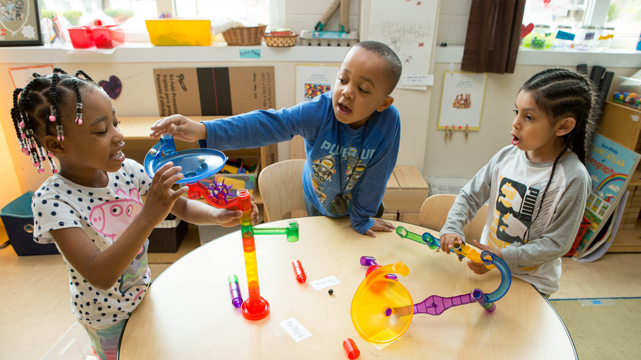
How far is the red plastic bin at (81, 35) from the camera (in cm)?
227.9
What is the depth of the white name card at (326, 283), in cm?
111.0
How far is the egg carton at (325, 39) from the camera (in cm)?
237.5
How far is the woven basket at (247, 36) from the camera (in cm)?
232.6
